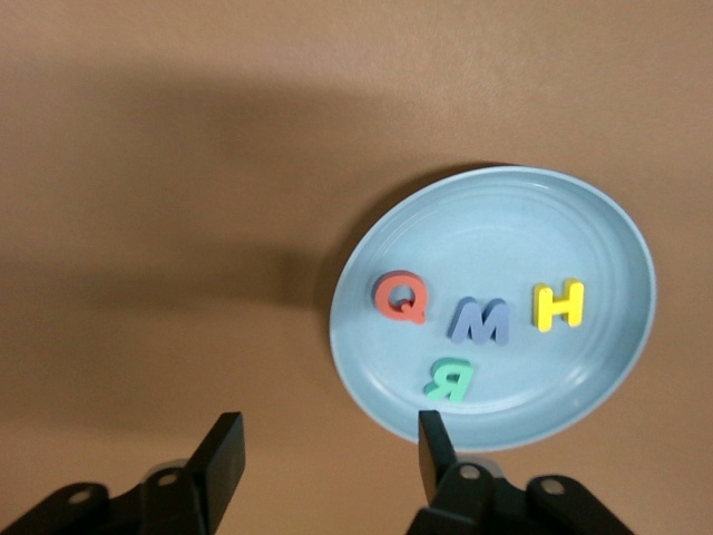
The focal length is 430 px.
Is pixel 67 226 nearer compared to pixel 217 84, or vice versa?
pixel 217 84

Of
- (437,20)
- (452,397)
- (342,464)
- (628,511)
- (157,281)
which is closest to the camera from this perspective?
(437,20)

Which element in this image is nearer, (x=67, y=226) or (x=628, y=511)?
(x=67, y=226)

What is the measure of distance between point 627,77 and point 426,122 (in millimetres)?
111

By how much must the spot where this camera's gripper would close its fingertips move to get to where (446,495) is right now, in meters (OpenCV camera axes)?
(0.032, -0.006, -0.062)

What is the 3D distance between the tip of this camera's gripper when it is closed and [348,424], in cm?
16.5

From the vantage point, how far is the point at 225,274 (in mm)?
272

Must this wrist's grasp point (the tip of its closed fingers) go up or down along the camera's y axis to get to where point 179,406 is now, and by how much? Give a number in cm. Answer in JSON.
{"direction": "down", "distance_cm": 4.0}

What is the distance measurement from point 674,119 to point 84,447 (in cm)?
45.3

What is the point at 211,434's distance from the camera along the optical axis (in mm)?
135

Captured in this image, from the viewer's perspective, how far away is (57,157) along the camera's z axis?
0.242m

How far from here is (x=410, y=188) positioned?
0.253m

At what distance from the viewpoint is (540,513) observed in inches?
3.83

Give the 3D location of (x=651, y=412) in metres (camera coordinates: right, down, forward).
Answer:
(0.218, 0.107, 0.319)

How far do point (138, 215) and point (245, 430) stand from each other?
17.2 cm

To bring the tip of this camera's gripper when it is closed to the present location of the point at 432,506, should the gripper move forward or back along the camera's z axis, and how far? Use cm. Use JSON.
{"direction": "back", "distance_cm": 6.9}

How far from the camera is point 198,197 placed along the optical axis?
0.252 meters

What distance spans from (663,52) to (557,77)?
0.055 meters

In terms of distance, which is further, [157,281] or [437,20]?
[157,281]

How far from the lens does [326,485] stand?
13.52 inches

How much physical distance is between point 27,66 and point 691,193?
0.379m

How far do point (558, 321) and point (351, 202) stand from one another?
0.156 meters

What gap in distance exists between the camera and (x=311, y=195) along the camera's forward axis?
0.253 meters

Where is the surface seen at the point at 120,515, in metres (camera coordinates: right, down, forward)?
(-0.058, 0.060, 0.103)

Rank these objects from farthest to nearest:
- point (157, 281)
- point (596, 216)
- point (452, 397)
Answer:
point (452, 397) > point (157, 281) > point (596, 216)

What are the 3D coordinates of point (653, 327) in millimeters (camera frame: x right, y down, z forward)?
(200, 39, 290)

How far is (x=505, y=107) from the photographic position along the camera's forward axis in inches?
9.30
